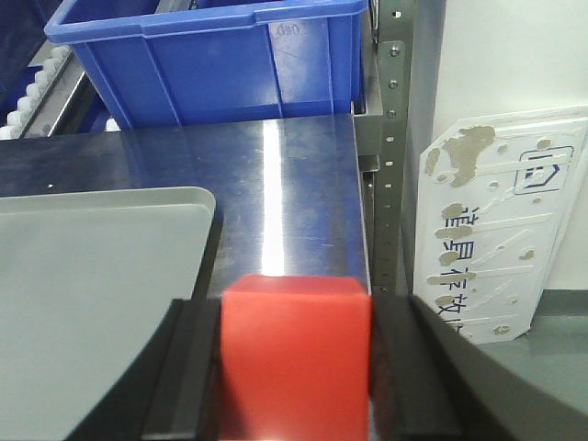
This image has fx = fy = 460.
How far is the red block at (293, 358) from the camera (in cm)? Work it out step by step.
Physical size: about 3.1 cm
Opposite edges: (221, 357), (368, 360)
Size in pixels = sqrt((368 - 221)^2 + (360 - 357)^2) = 147 px
Depth = focal length * physical size / size in pixels = 460 * 3.1 / 147 = 9.7 cm
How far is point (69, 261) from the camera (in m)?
0.437
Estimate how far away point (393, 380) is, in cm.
8.3
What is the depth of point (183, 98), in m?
0.572
